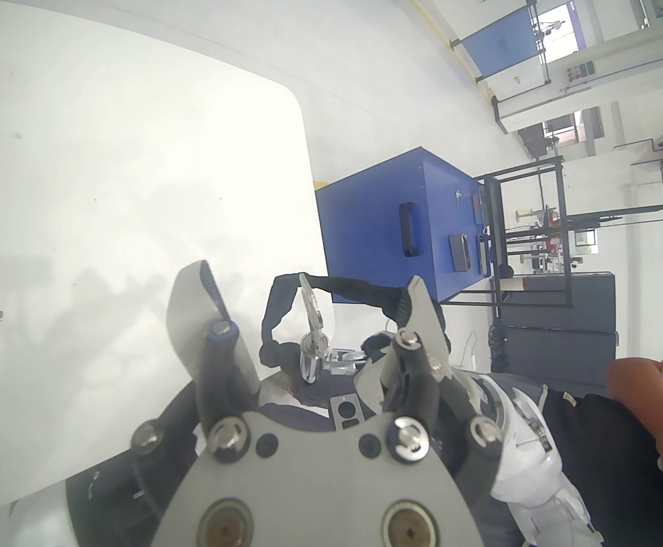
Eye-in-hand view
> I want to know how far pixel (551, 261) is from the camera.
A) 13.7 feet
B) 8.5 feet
A
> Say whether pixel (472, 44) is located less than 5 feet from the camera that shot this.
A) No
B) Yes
A
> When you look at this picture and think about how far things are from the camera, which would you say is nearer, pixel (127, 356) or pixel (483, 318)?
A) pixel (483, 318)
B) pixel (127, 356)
B
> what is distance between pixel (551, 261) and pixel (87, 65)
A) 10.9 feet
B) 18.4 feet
B
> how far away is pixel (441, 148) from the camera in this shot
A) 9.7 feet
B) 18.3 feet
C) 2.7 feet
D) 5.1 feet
A
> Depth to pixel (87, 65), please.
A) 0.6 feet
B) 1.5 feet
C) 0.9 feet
C
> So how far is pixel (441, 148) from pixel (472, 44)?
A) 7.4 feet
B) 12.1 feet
A
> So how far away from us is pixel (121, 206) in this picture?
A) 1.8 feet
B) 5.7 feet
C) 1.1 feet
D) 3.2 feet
C
